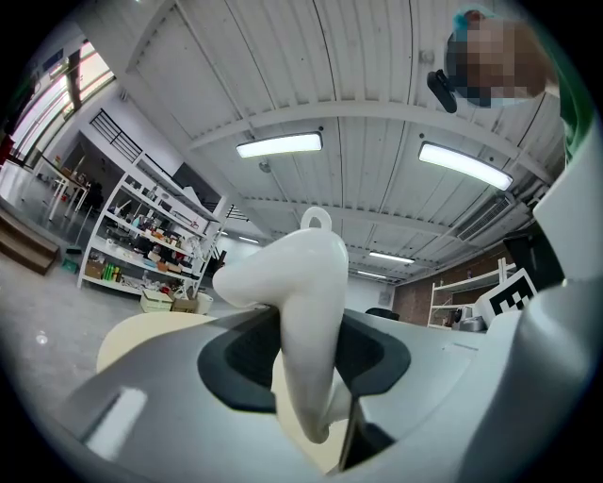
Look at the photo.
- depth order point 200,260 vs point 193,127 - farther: Point 200,260
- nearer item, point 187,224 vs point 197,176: Point 187,224
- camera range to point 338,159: 1.80m
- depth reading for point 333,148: 1.66m
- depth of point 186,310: 1.77m
